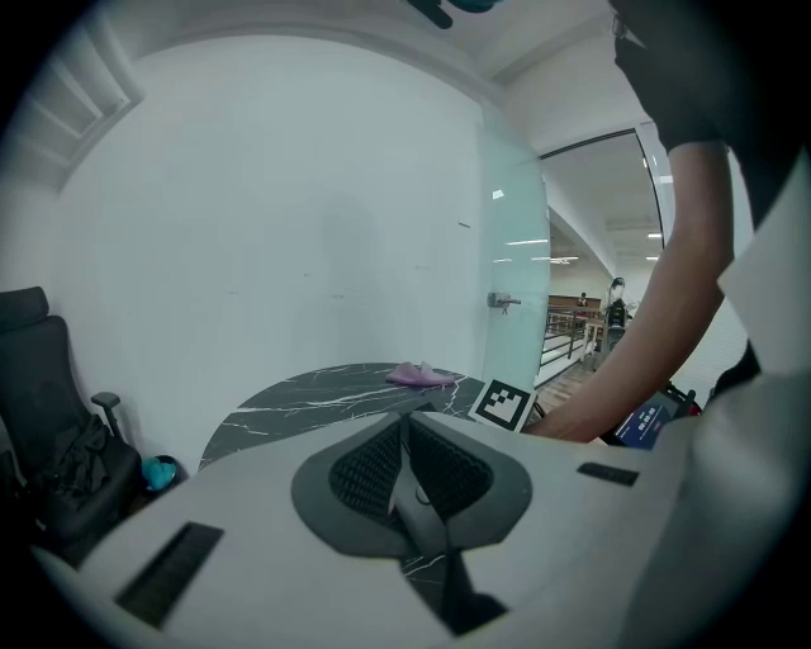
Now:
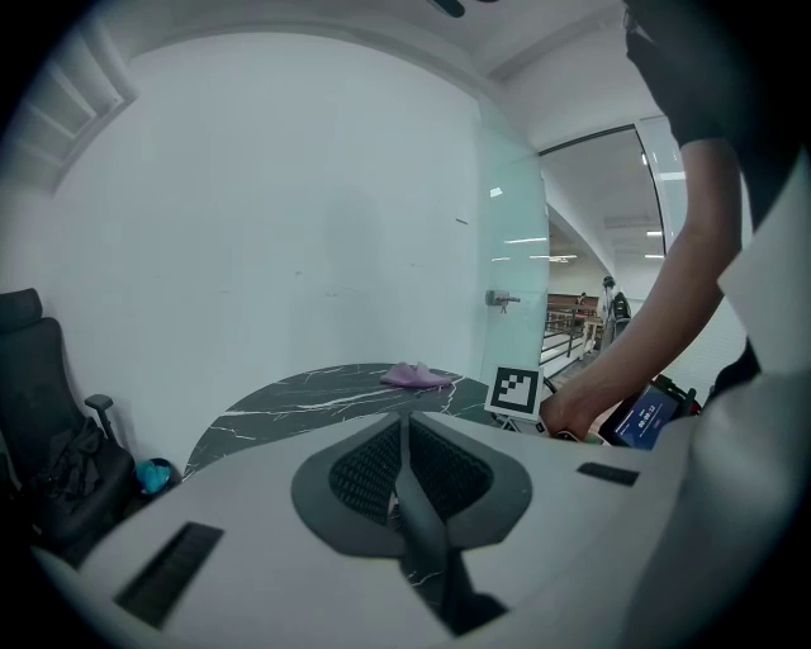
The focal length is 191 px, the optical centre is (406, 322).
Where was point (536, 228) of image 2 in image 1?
[537, 230]
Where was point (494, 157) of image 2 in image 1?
[496, 161]
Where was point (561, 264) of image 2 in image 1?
[563, 265]
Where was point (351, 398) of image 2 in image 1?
[359, 396]
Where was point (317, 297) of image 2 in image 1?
[324, 298]
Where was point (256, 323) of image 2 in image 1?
[265, 324]
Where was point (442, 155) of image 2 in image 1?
[446, 159]
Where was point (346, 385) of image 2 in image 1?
[353, 384]
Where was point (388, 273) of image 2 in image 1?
[393, 275]
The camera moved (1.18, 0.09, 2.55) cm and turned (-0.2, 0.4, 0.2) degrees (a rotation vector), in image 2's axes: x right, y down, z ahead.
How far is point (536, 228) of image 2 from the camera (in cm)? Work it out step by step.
In image 1: (537, 230)
Lens distortion: too large to triangulate
Depth by eye ≈ 118.0 cm
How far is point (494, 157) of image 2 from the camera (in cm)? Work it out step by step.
In image 1: (496, 161)
Lens distortion: too large to triangulate
Depth by eye ≈ 93.3 cm
